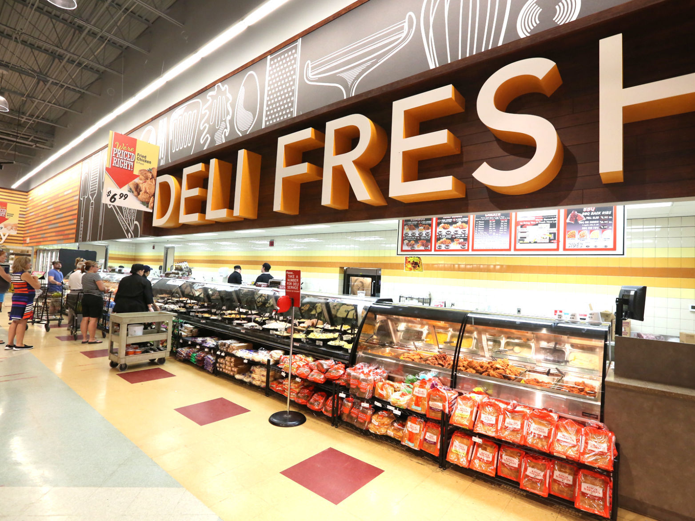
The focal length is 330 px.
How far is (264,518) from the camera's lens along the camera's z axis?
7.65 feet

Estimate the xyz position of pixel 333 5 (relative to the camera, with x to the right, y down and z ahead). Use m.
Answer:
(-0.21, -4.35, 5.73)

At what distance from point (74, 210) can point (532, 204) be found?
653 inches

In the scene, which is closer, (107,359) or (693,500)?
(693,500)

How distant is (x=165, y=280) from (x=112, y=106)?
7.60 m

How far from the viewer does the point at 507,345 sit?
3263 mm

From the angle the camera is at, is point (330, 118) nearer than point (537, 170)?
No

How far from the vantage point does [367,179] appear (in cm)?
397

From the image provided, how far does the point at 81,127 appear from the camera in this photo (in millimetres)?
14566

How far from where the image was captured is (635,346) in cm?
256

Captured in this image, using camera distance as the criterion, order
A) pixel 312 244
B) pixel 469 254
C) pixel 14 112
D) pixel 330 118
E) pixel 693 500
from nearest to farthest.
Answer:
1. pixel 693 500
2. pixel 330 118
3. pixel 469 254
4. pixel 312 244
5. pixel 14 112

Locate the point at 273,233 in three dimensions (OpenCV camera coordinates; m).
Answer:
(-1.59, -0.59, 7.34)

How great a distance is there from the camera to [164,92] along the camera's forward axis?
974 centimetres

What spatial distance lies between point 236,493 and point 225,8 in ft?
28.8

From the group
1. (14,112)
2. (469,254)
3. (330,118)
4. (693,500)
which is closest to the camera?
(693,500)

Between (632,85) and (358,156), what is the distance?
101 inches

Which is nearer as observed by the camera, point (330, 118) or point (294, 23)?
point (330, 118)

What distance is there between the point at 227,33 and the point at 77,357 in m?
7.09

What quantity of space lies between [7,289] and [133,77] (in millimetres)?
7508

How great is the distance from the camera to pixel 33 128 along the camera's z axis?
18.5 m

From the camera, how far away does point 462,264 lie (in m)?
6.07

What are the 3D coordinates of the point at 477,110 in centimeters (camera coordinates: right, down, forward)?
(124, -141, 309)

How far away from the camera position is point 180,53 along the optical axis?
8665 mm
